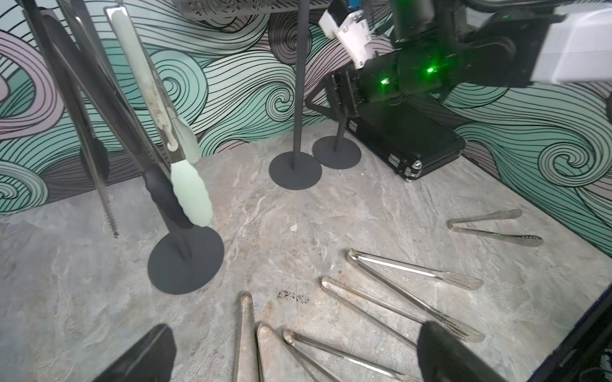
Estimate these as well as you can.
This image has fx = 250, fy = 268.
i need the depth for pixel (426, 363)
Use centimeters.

9.1 centimeters

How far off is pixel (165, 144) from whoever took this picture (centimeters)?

25.4 centimeters

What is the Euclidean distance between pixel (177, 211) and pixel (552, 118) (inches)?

33.0 inches

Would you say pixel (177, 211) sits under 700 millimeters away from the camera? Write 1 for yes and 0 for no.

1

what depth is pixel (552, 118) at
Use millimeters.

623 millimeters

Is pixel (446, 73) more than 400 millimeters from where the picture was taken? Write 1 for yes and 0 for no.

0

